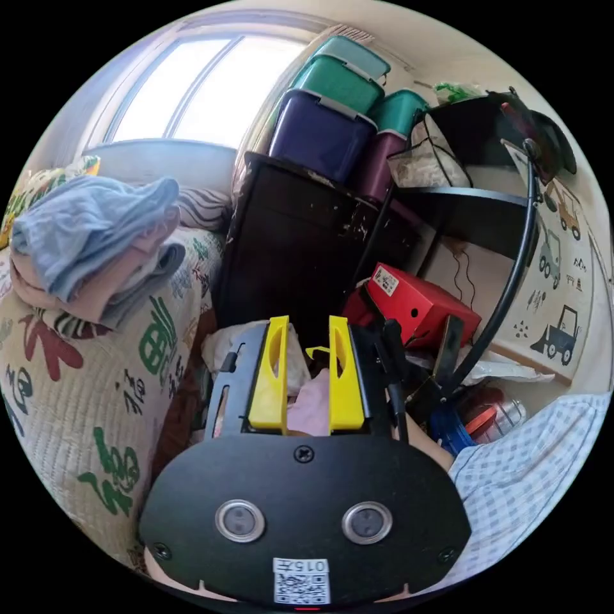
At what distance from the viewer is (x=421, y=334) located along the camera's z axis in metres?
0.369

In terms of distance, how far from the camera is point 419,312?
34.8cm

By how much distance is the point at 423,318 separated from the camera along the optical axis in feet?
1.102

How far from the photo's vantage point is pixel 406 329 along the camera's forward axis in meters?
0.378

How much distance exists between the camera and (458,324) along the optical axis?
363 millimetres
